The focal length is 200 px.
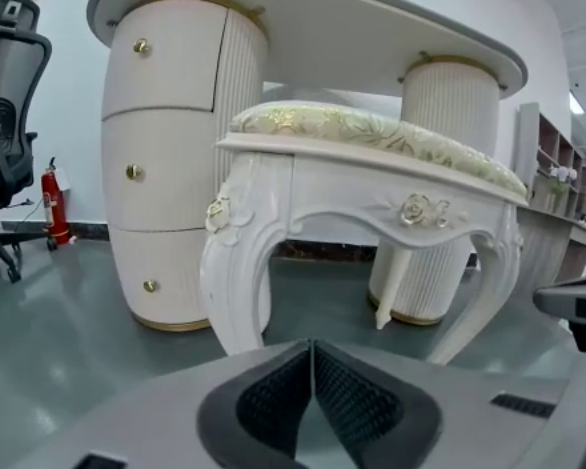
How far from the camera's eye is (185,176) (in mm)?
337

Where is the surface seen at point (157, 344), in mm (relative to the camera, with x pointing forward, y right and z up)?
(397, -328, -257)

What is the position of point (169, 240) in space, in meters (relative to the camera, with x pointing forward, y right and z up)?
(0.362, -0.240, -0.010)

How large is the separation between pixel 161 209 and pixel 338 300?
21.16 inches

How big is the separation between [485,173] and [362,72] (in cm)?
58.3

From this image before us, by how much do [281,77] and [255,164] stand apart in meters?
0.717

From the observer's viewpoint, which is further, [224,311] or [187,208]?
[187,208]

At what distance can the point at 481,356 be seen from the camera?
371 millimetres

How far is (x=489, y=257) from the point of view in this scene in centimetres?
18.9

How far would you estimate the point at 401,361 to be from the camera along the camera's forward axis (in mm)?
76

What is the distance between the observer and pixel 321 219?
0.519 ft

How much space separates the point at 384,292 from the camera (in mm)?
463

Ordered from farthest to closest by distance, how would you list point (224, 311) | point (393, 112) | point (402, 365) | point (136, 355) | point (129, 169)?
1. point (393, 112)
2. point (136, 355)
3. point (129, 169)
4. point (224, 311)
5. point (402, 365)

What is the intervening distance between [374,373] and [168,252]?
0.413 meters

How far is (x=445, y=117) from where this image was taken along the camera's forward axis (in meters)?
0.324

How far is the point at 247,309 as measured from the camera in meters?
0.161

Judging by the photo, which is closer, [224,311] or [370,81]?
[224,311]

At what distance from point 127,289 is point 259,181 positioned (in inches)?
19.25

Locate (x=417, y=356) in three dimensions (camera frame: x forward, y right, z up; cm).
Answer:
(40.2, 31.1, -30.8)

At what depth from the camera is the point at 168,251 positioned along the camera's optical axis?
0.369m

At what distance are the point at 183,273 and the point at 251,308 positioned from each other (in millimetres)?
306

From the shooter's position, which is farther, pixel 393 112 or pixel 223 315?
pixel 393 112

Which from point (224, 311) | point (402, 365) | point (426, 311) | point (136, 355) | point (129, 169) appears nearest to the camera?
point (402, 365)
